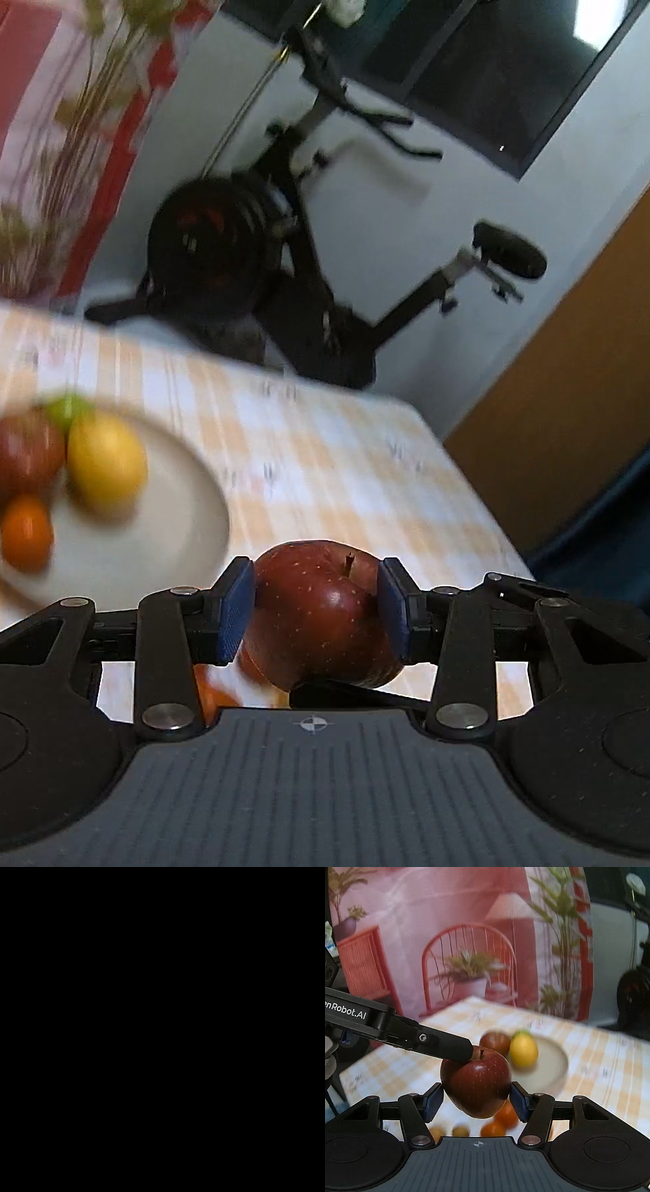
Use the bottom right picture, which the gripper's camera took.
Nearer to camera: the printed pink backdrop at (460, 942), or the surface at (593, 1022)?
printed pink backdrop at (460, 942)

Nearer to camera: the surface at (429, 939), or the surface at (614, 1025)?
surface at (429, 939)

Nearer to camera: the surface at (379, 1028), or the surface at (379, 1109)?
surface at (379, 1109)

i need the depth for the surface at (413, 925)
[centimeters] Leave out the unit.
61.0

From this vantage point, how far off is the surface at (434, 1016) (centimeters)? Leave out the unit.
65.9

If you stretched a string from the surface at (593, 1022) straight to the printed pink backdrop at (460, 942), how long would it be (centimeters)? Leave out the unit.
124.4

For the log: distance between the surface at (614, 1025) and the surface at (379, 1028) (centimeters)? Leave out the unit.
158.5

